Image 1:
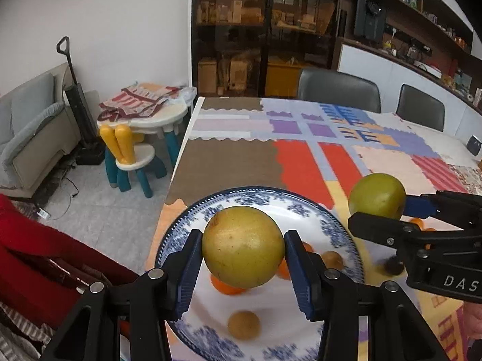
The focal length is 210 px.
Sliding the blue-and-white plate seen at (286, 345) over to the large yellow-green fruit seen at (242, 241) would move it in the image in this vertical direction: up.
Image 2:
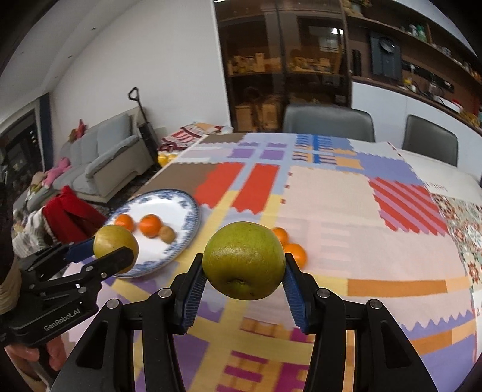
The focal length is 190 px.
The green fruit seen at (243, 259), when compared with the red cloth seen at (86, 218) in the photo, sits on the right.
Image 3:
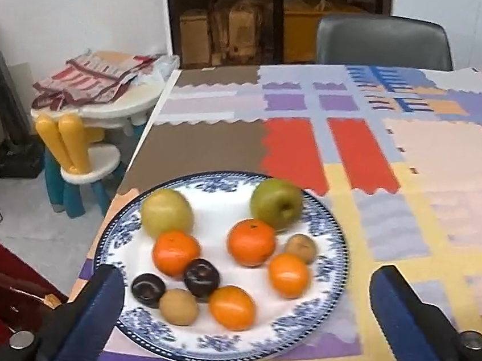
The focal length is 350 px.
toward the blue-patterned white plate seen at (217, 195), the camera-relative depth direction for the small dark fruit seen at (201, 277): farther
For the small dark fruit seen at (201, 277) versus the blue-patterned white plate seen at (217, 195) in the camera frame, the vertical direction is down.
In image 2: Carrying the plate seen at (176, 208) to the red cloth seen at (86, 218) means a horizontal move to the left in the frame.
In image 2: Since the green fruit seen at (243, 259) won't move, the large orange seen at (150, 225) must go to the right in the image to meet it.
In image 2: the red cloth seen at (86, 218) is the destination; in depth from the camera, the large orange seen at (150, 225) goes farther
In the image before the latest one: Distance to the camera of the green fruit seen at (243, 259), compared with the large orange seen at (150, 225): closer.
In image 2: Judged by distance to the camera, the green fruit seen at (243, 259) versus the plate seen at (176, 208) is closer.
